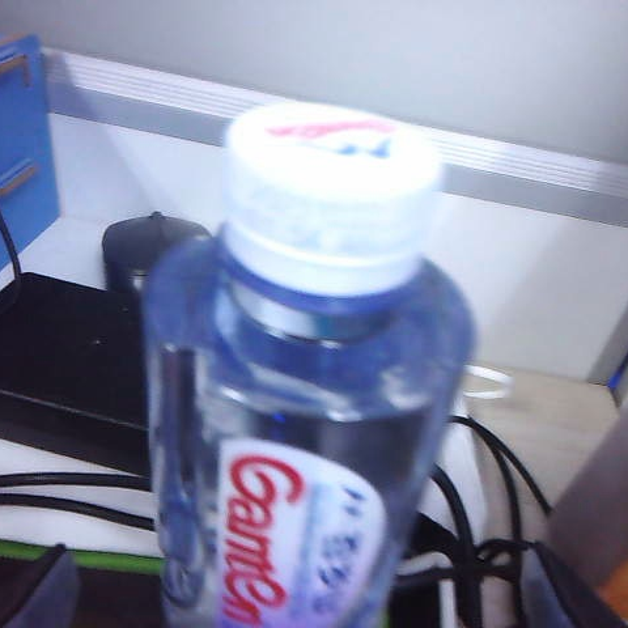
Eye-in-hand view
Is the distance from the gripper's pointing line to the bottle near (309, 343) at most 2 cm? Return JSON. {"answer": false}
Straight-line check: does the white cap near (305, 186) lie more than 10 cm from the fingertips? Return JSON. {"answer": false}
